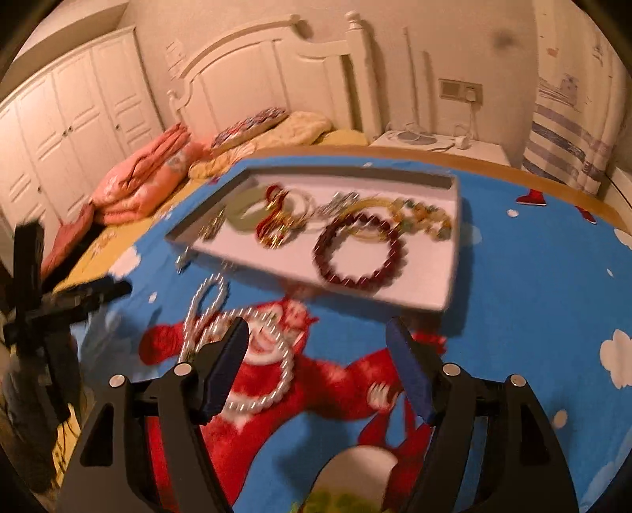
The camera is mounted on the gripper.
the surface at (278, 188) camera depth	24 centimetres.
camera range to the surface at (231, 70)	98 centimetres.
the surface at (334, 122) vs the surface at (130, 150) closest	The surface at (334, 122).
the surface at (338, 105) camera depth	92 centimetres.
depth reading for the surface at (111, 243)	79 centimetres.
